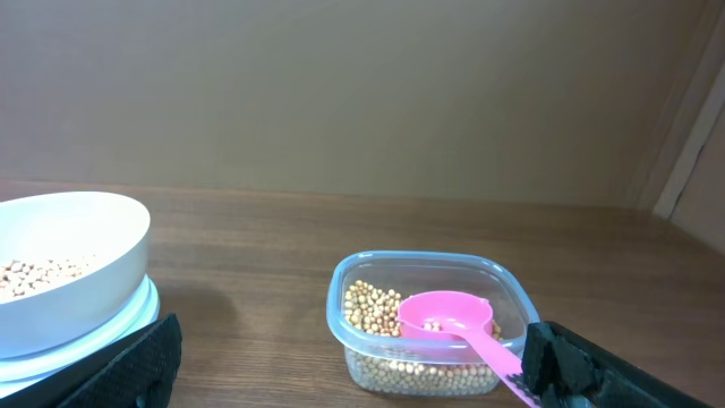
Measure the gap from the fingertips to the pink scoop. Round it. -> Measured from the fingertips, the pink scoop is 9 inches away.
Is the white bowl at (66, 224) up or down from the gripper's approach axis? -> For pointing at the white bowl at (66, 224), the required vertical shift in the gripper's frame is down.
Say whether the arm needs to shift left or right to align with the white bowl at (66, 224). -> Horizontally, the white bowl at (66, 224) is offset from the gripper to the left.
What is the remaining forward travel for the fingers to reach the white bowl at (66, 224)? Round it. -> To be level with the white bowl at (66, 224), the gripper must still advance 9 inches.
